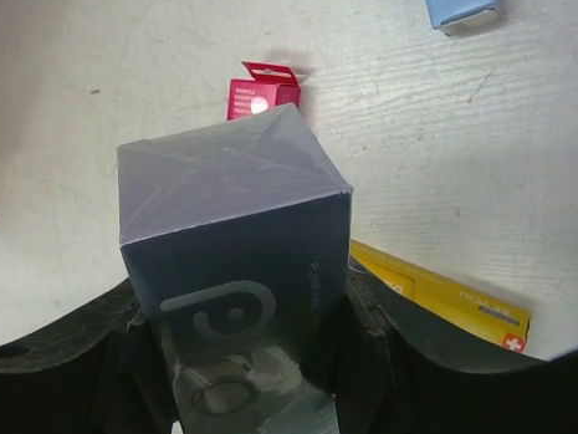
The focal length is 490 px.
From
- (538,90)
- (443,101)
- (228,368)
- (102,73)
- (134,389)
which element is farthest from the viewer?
(102,73)

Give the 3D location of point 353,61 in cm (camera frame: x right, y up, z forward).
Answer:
(4.3, 10.3, 32.2)

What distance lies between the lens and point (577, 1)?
10.32 inches

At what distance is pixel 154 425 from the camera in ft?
0.340

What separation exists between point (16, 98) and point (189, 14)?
242 millimetres

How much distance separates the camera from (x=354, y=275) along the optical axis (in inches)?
4.73

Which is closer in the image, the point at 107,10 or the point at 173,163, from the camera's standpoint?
the point at 173,163

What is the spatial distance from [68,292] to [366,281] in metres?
0.466

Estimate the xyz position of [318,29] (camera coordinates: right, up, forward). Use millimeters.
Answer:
(20, 128, 329)

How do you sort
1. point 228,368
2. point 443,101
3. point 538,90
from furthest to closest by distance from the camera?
point 443,101 > point 538,90 > point 228,368

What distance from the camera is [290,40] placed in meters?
0.340

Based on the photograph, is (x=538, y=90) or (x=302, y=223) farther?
(x=538, y=90)

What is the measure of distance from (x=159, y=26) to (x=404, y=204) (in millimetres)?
243

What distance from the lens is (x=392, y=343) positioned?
82 mm

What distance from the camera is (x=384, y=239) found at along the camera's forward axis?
1.100ft

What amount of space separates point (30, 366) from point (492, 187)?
286 millimetres

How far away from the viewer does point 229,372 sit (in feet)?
0.366

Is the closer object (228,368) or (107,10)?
(228,368)

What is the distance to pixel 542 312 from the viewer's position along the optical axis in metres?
0.299

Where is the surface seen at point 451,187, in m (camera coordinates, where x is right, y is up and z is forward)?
(0.101, 0.019, 0.309)

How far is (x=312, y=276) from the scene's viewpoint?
0.102 metres

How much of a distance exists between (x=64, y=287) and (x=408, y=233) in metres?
0.369
